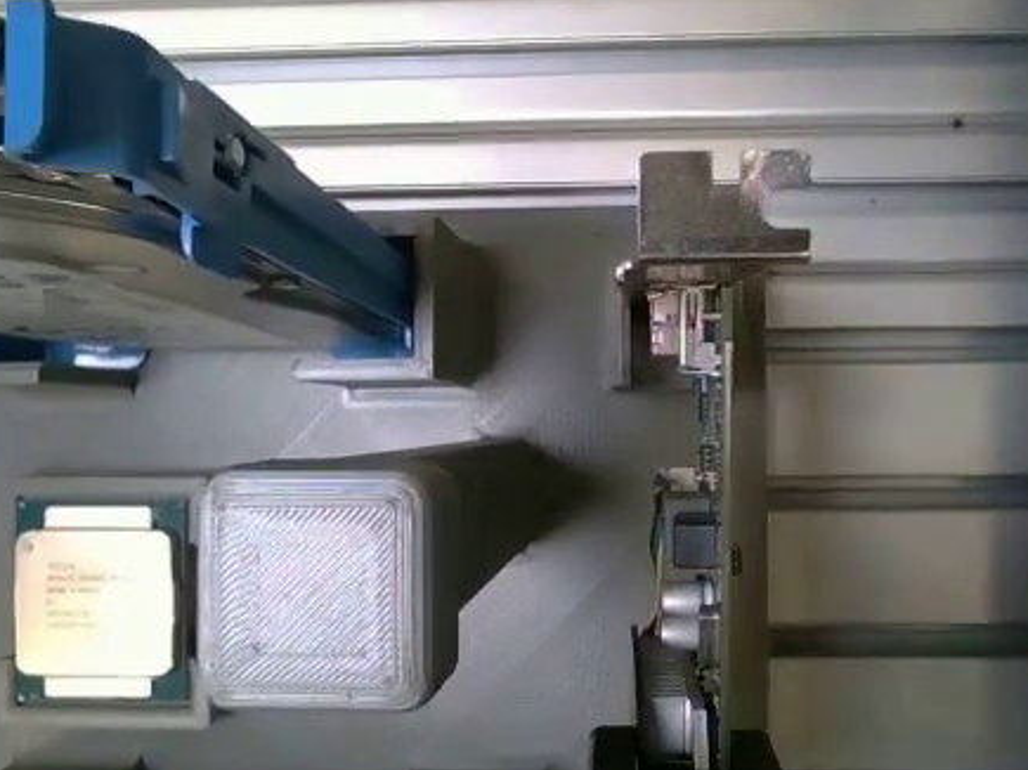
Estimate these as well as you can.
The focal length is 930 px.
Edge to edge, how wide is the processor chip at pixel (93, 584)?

Approx. 4.0 cm

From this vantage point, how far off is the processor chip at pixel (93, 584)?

Approx. 22.6 cm

